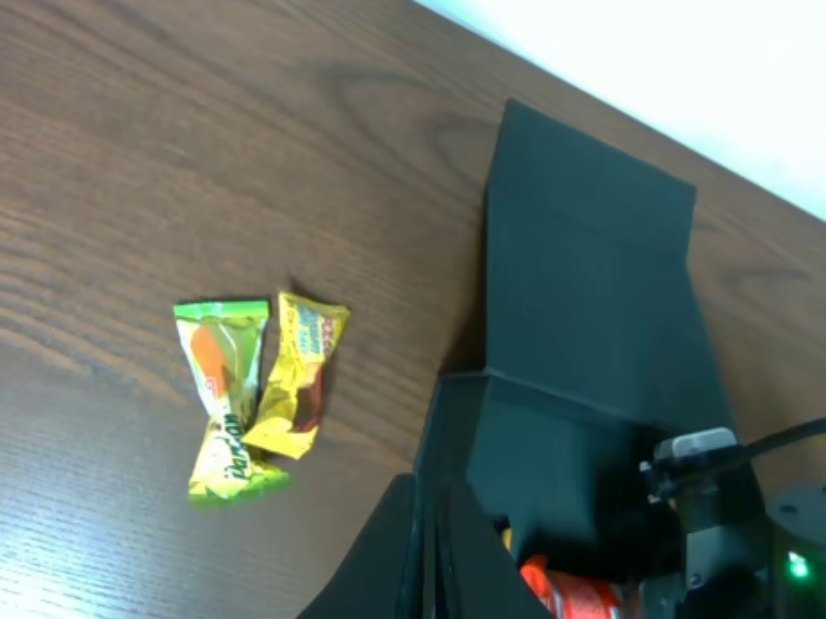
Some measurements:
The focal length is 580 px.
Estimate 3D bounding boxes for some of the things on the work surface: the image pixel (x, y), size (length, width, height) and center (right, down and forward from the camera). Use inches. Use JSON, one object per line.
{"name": "yellow snack packet", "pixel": [289, 416], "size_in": [3.8, 1.7, 1.7], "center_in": [-3.0, 1.6, 14.6]}
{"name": "green and yellow packet", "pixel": [222, 341], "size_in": [4.8, 2.2, 1.6], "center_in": [-4.3, 2.1, 14.1]}

